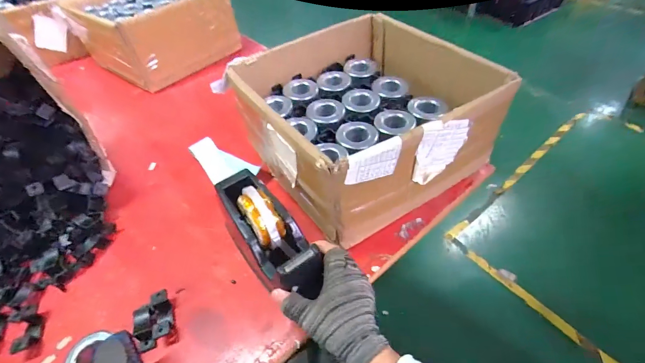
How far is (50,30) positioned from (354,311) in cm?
116.9

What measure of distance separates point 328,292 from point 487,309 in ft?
4.035

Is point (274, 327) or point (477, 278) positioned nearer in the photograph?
point (274, 327)

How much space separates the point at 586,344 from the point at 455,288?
45.5 centimetres

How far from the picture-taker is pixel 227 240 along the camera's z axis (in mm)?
521

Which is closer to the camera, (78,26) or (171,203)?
(171,203)

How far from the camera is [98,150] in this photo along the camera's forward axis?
1.902 ft

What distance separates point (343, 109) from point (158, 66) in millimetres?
568

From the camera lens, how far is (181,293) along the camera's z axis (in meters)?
0.459

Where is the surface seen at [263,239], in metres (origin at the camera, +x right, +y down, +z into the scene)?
(-0.075, 0.075, 0.423)

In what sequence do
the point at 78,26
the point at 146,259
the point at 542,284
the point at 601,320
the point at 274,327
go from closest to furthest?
the point at 274,327, the point at 146,259, the point at 78,26, the point at 601,320, the point at 542,284

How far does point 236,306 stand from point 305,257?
137mm

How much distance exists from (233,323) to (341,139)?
0.954 feet

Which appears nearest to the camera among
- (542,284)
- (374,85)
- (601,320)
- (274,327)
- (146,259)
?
(274,327)

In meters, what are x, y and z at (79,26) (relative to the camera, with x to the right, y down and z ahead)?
(-0.677, -0.432, 0.923)

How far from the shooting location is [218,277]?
47.7 centimetres

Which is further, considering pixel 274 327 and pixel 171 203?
pixel 171 203

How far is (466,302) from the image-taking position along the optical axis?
1.364 metres

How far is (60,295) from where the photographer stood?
477 mm

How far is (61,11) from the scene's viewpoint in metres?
0.911

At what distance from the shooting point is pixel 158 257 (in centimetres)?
51.0

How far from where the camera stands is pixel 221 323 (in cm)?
42.9

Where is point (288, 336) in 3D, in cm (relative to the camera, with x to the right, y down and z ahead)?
(-4.3, 19.4, 41.1)
